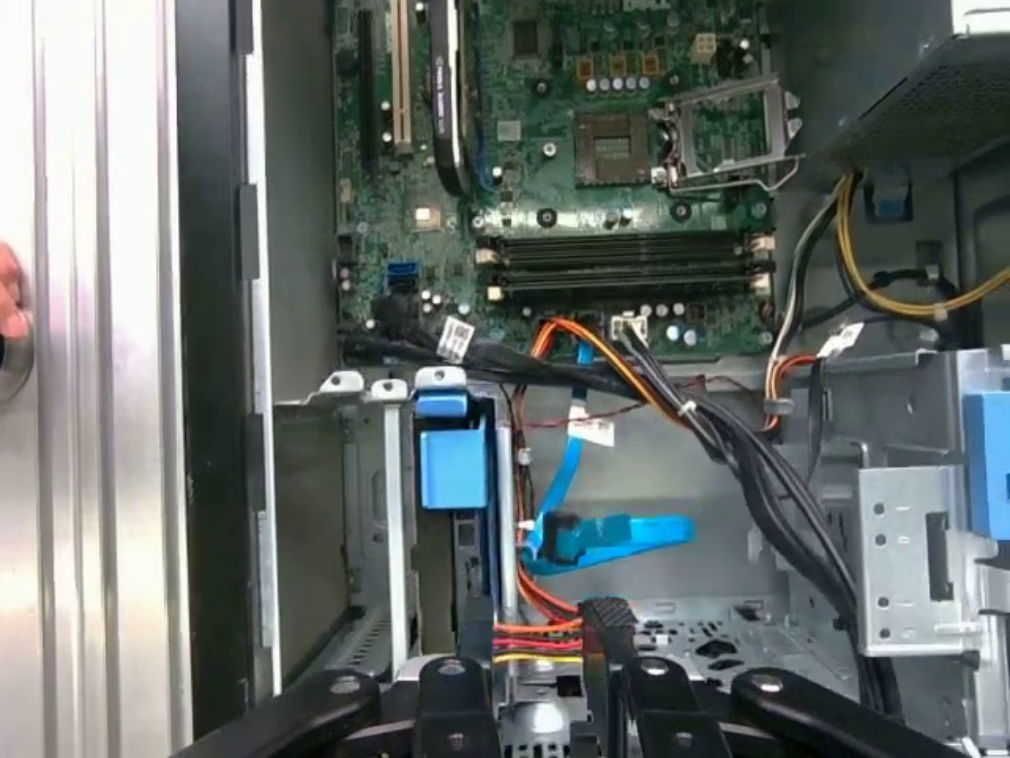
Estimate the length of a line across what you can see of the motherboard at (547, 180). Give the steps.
Real size ≈ 24.0 cm
Edges: (338, 180), (775, 180)
Size in pixels = 775 - 338 = 437 px
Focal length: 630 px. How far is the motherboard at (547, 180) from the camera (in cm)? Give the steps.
Depth = focal length × real size / size in pixels = 630 × 24.0 / 437 = 34.6 cm
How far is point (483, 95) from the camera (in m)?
0.356
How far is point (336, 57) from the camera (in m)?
0.359
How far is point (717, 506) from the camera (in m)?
0.362
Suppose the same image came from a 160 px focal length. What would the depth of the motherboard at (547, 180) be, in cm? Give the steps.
Depth = focal length × real size / size in pixels = 160 × 24.0 / 437 = 8.8 cm
